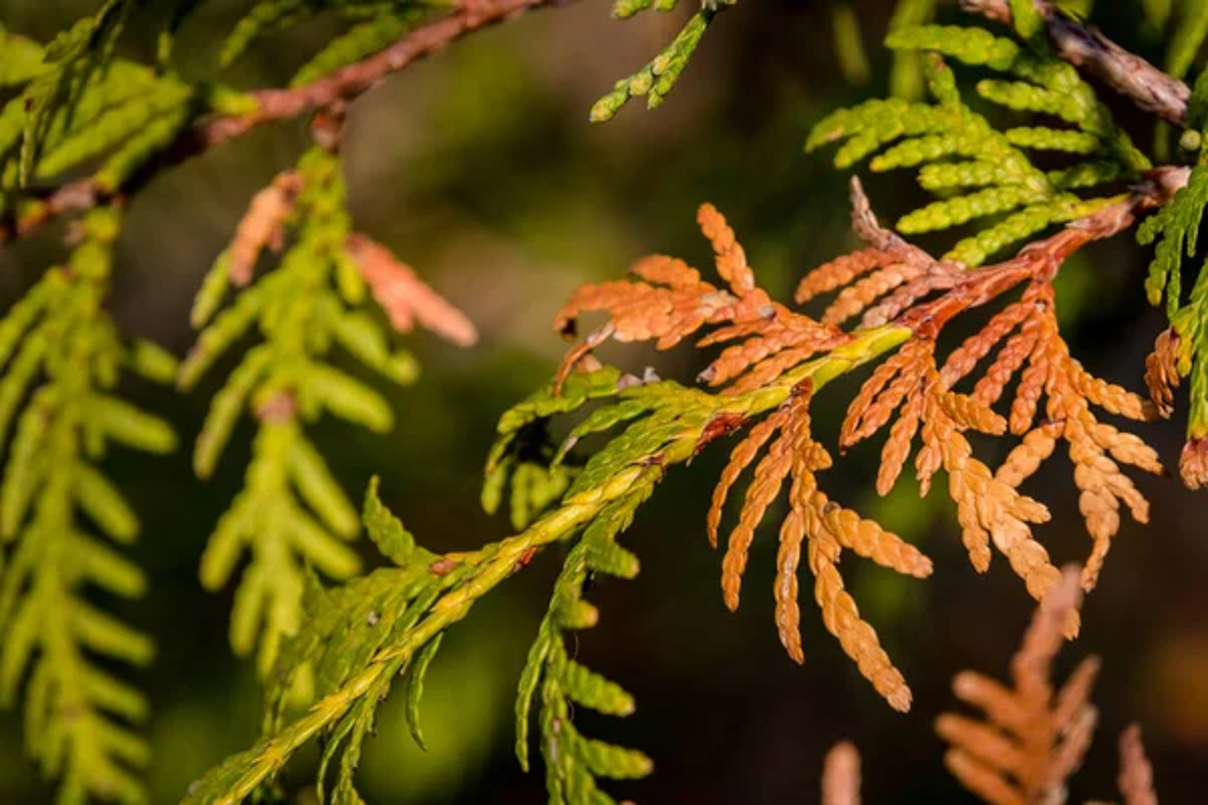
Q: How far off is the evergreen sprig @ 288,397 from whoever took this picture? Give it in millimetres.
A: Estimated at 196 mm.
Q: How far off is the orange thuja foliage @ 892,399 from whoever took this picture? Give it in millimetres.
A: Estimated at 147 mm.
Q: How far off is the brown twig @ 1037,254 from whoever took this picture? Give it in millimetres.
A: Estimated at 154 mm.
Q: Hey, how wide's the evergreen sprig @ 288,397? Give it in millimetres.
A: Around 27 mm, I'd say.
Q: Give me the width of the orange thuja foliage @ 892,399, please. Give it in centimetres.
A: Around 6 cm across.
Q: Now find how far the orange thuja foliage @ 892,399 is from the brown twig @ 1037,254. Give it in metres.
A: 0.02 m
